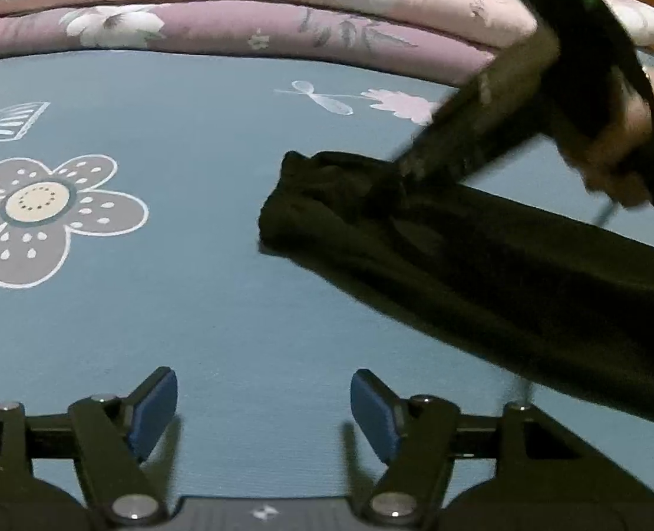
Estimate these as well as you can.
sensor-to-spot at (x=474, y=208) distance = 33.2 cm
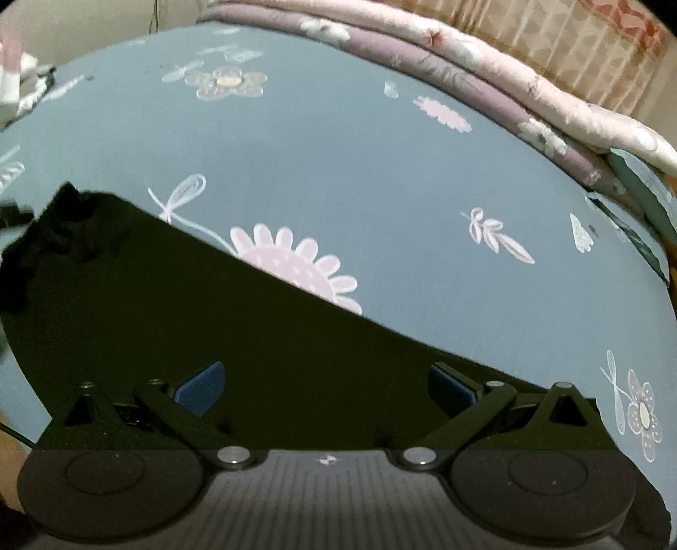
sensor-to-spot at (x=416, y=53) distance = 71.6 cm
